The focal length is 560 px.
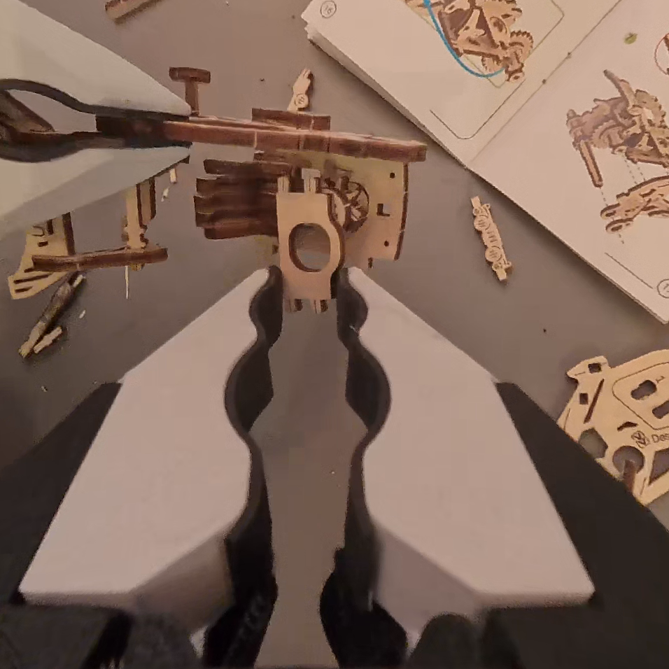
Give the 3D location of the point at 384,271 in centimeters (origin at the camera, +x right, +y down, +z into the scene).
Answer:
(1.9, -2.5, 22.2)

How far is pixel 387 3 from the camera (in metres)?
0.208

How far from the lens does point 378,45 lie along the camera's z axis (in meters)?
0.210

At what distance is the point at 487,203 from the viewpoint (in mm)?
210

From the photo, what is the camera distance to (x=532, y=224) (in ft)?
0.684

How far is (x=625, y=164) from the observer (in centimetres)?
19.5

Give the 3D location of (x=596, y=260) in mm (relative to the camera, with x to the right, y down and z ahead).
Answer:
(89, -26, 196)

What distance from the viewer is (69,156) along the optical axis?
4.74 inches

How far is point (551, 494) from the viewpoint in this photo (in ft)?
0.253

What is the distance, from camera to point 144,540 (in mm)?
68

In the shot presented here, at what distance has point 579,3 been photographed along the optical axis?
202 millimetres
